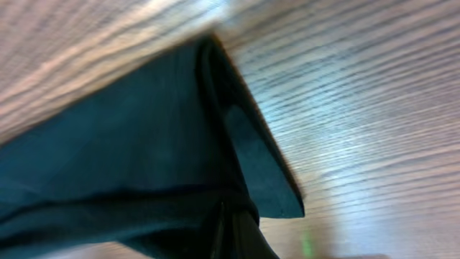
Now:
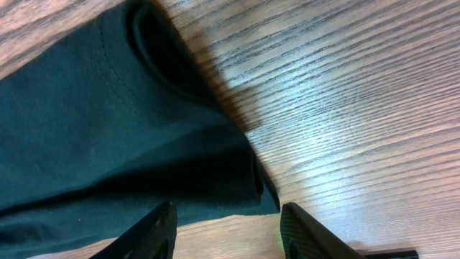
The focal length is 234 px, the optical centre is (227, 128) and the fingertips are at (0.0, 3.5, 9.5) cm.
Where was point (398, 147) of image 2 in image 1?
[424, 161]
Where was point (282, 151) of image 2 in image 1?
[313, 160]
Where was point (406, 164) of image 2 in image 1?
[432, 178]
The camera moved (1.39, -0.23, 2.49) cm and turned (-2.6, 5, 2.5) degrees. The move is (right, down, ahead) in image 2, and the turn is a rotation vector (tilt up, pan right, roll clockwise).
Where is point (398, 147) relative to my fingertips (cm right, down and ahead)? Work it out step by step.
In image 1: (424, 161)
Lens distortion: small
With the camera's turn undone = (424, 161) rotated by (2.6, -5, -2.5) degrees = (392, 141)
Disparity in x = 392 - 398 = -6 px, too small to triangulate
Depth ≈ 14.9 cm
Right of the camera = (x - centre x) · depth / focal length = (398 - 227) · 14.9 / 234 = 10.9 cm
Down from the camera = (y - centre y) · depth / focal length = (147 - 128) · 14.9 / 234 = 1.2 cm
Offset = (right, down, depth) - fingertips = (10.9, 1.2, 14.9) - (0.0, 3.5, 9.5) = (10.9, -2.3, 5.4) cm
Between the fingers? no
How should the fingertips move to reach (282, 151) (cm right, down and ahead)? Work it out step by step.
In image 1: (313, 160)
Lens distortion: small
With the camera's turn undone = (313, 160) rotated by (2.6, -5, -2.5) degrees = (291, 145)
Disparity in x = 291 - 282 = 9 px, too small to triangulate
Depth ≈ 15.7 cm
Right of the camera = (x - centre x) · depth / focal length = (282 - 227) · 15.7 / 234 = 3.7 cm
Down from the camera = (y - centre y) · depth / focal length = (151 - 128) · 15.7 / 234 = 1.5 cm
Offset = (right, down, depth) - fingertips = (3.7, 1.5, 15.7) - (0.0, 3.5, 9.5) = (3.7, -2.0, 6.2) cm
Between the fingers? no
